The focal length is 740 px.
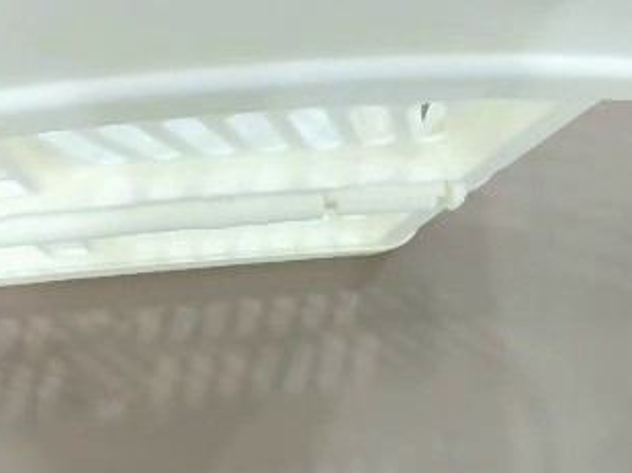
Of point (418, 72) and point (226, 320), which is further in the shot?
point (226, 320)

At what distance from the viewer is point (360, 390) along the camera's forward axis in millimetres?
249

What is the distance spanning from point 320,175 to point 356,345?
11.0 cm

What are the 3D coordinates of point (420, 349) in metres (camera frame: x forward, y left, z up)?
(0.255, -0.037, -0.039)

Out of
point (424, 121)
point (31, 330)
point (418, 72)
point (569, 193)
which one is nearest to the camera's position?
point (418, 72)

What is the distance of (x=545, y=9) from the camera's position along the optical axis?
0.253ft

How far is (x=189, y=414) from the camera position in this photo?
0.786ft

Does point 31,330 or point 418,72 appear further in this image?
point 31,330

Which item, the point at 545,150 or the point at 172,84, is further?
the point at 545,150

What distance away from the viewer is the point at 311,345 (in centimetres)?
25.0

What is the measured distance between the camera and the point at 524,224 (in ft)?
0.884

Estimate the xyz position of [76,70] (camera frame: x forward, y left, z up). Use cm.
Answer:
(7.8, 2.6, 1.9)

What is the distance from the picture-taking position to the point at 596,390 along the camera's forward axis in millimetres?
261

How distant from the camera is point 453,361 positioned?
0.256 meters

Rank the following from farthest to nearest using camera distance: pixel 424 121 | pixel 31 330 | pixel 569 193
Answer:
1. pixel 569 193
2. pixel 31 330
3. pixel 424 121

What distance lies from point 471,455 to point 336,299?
7.3 cm

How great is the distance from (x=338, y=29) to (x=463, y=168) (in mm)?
85

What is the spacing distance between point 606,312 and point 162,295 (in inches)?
6.46

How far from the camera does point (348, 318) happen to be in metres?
0.253

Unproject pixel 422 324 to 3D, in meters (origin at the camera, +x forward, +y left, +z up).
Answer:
(0.257, -0.037, -0.030)

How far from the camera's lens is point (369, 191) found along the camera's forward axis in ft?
0.527
